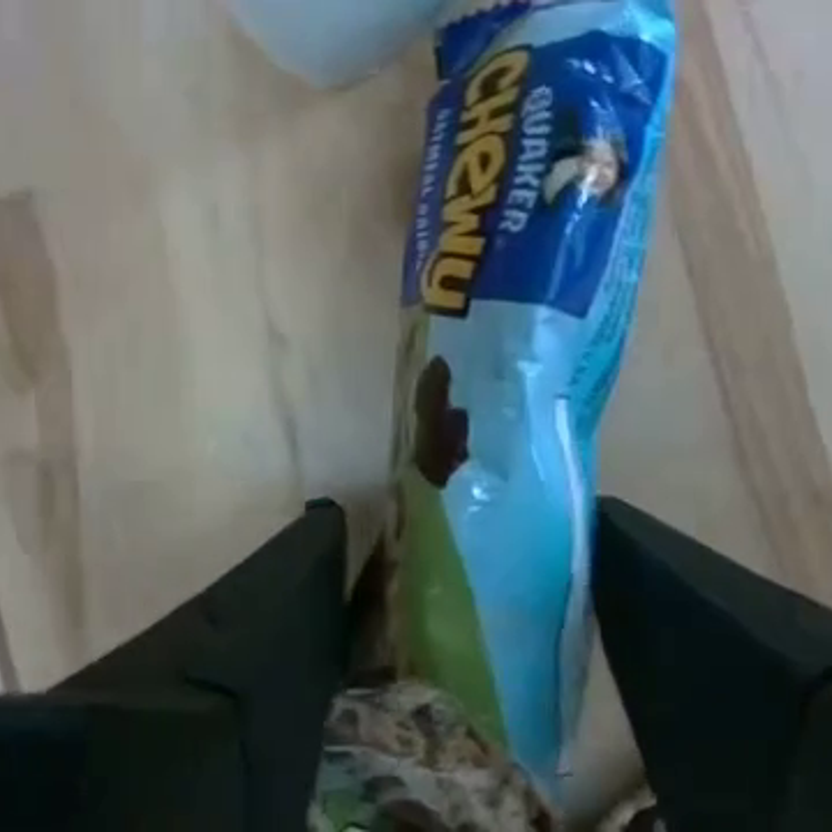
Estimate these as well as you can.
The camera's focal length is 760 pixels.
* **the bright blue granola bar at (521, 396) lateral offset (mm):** 1 right
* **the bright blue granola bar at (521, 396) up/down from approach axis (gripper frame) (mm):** 29 up
